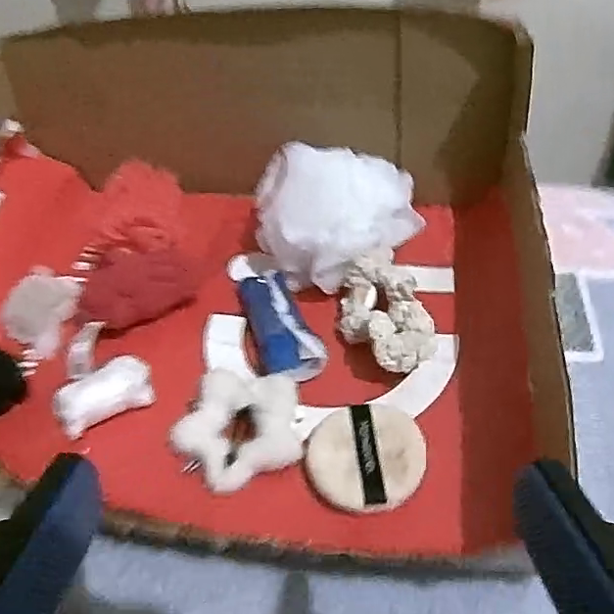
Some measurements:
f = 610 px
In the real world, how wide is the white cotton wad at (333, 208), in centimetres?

8.6 cm

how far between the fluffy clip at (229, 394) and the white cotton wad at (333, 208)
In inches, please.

4.5 in

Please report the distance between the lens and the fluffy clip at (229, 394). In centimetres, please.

28.3 cm

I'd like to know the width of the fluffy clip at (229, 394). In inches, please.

2.3 in

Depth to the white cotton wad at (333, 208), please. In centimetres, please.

32.3 cm

